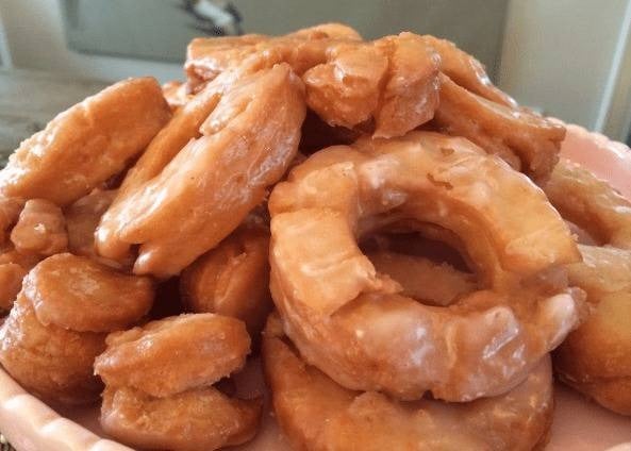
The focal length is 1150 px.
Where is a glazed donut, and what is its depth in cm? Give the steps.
Pixel: (372, 304)
Edges: (272, 226), (579, 317)
Span in pixels = sqrt((579 - 272)^2 + (317 - 226)^2) = 320 px
Physical span ≈ 8.7 cm
Depth = focal length * physical span / span in pixels = 1150 * 8.7 / 320 = 31.3 cm
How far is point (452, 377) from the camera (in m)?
0.30
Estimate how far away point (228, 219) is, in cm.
33.3
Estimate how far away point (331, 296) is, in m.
0.30
